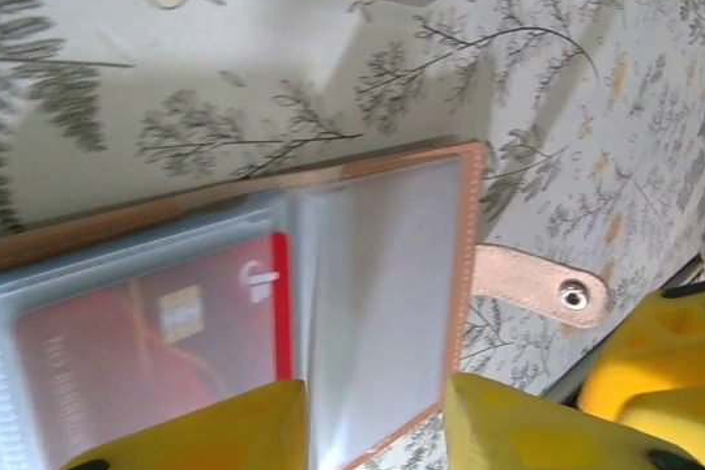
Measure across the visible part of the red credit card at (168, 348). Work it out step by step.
Physical span: about 5.3 cm
Edge pixels: (28, 395), (289, 308)
Apparent span = sqrt((289 - 28)^2 + (395 - 308)^2) = 275 px
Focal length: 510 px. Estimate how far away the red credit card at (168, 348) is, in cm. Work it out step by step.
Distance from the camera = focal length * physical span / apparent span = 510 * 5.3 / 275 = 9.8 cm
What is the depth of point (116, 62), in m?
0.091
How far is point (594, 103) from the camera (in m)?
0.249
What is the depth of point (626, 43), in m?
0.257
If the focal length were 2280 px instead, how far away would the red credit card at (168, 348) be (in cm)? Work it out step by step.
Distance from the camera = focal length * physical span / apparent span = 2280 * 5.3 / 275 = 43.9 cm
